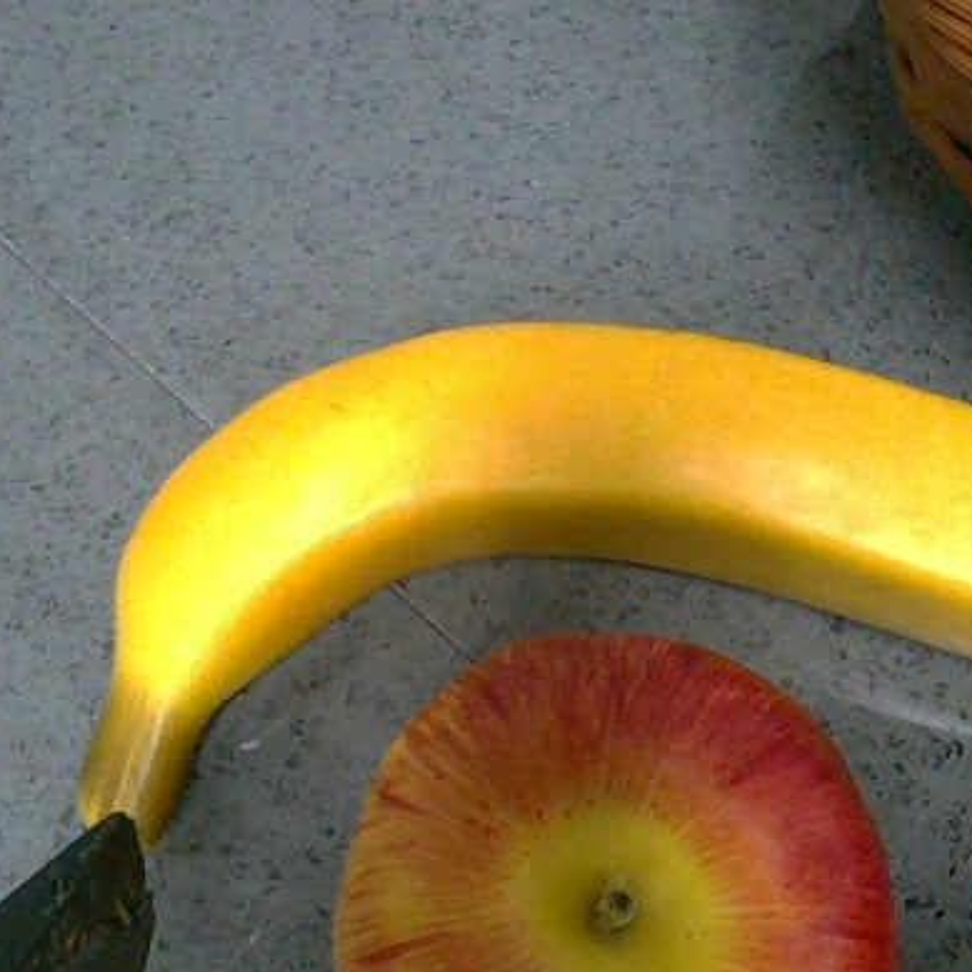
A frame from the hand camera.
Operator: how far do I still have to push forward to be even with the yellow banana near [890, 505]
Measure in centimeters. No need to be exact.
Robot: 6
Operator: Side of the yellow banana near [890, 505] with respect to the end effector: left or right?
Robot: right
